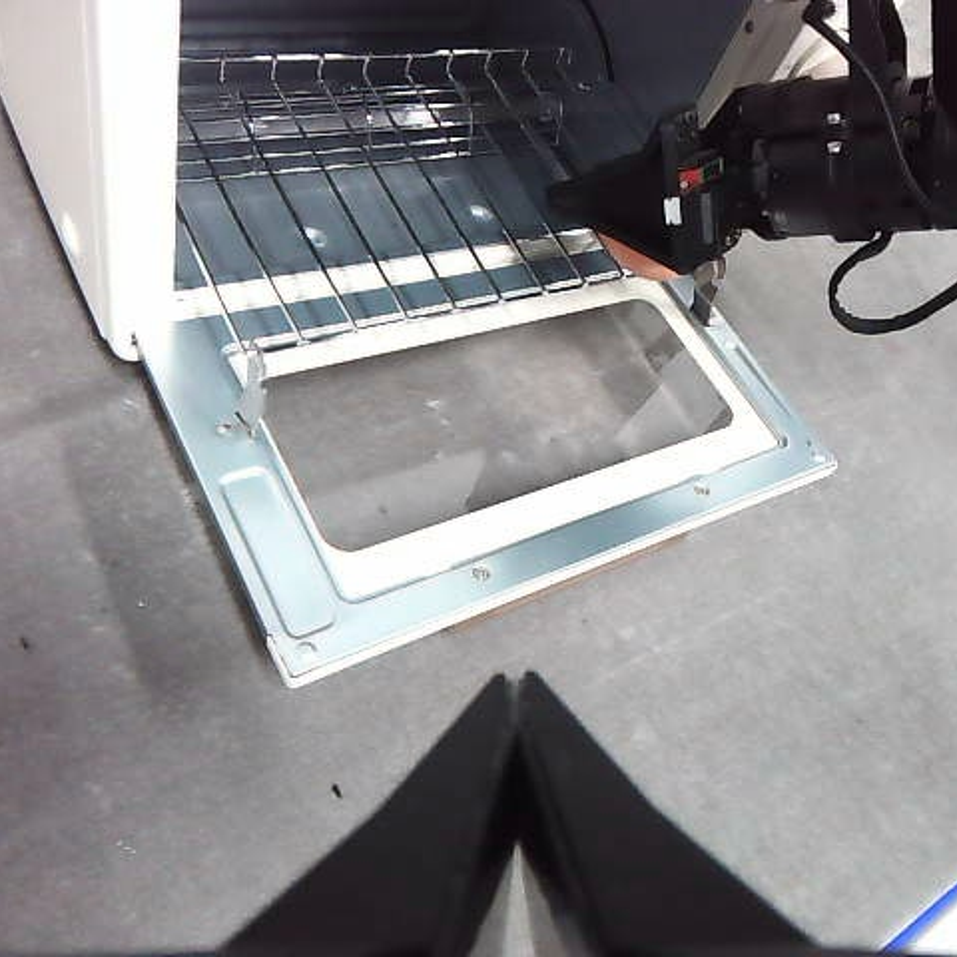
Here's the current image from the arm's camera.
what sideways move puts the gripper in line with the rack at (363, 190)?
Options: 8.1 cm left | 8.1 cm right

8.1 cm left

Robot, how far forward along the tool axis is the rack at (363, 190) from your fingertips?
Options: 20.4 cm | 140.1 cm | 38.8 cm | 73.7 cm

38.8 cm

